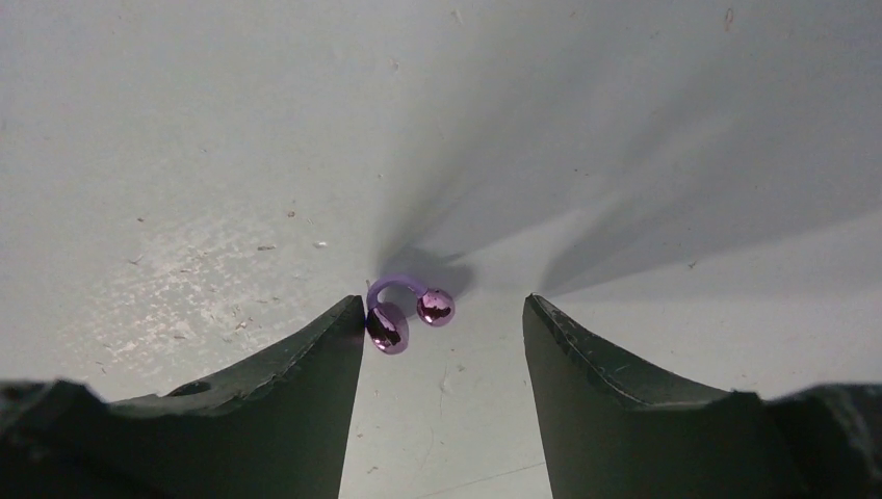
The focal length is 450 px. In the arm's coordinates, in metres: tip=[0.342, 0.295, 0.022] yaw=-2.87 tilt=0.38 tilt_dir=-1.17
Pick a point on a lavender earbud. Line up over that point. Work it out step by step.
Lavender earbud: at (384, 322)
Going straight down, the gripper lands at: (444, 293)
Error right in the picture ≈ -0.020 m
Error up in the picture ≈ -0.009 m
Picture right, in the arm's axes = (cos(yaw), sin(yaw)) = (cos(-2.87), sin(-2.87)) = (-0.963, -0.268)
Picture up, in the arm's axes = (-sin(yaw), cos(yaw)) = (0.268, -0.963)
Move = error right * picture right + error up * picture up = -0.020 * (-0.963, -0.268) + (-0.009) * (0.268, -0.963) = (0.017, 0.014) m
New position = tip + move = (0.342, 0.295) + (0.017, 0.014) = (0.359, 0.309) m
Distance to move = sqrt(0.017^2 + 0.014^2) = 0.022 m
Lined up before moving (within 0.02 m)? 0.022 >= 0.02, so no
